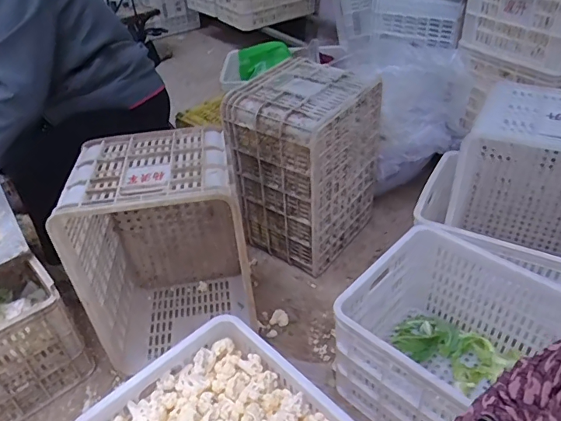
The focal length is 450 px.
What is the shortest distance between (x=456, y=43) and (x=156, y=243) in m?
1.344

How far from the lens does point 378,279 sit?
1.077 meters

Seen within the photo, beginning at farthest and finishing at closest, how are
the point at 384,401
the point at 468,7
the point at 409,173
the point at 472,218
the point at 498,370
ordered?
the point at 468,7 > the point at 409,173 > the point at 472,218 > the point at 498,370 > the point at 384,401

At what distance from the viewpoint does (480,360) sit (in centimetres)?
111.5

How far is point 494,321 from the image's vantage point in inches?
43.95

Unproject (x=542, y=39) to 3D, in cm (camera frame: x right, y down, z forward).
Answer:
(77.6, -50.7, 134.5)

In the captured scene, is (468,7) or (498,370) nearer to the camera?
(498,370)

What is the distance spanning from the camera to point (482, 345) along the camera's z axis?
1138 millimetres

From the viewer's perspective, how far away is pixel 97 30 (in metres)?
1.369

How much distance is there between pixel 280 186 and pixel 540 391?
0.952 metres

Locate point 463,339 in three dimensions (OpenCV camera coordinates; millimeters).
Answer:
(465, 327, 1157)

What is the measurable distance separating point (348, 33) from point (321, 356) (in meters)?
1.841

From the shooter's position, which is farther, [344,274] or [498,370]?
[344,274]

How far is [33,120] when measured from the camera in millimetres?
1282

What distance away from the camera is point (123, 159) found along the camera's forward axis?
1.019 metres

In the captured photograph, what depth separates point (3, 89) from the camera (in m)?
1.150

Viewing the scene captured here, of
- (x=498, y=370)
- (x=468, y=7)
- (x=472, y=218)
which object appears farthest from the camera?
(x=468, y=7)

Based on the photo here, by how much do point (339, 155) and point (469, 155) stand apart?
38.2 centimetres

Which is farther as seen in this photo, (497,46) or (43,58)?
(497,46)

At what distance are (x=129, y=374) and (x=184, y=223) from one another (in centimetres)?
41.6

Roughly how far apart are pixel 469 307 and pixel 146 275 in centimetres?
91.8

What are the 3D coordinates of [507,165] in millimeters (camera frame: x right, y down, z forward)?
(649, -128, 1300)

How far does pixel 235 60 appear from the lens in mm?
2436
